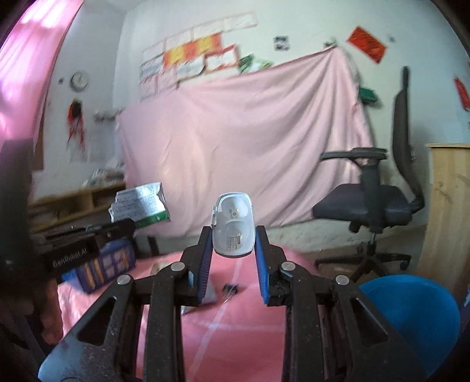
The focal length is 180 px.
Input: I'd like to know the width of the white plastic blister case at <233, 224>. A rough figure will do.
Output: roughly 3 centimeters
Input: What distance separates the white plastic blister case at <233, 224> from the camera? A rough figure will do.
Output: roughly 11 centimeters
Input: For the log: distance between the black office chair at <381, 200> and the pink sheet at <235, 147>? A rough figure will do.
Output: roughly 94 centimeters
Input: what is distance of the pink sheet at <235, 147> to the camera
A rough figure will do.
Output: roughly 119 centimeters
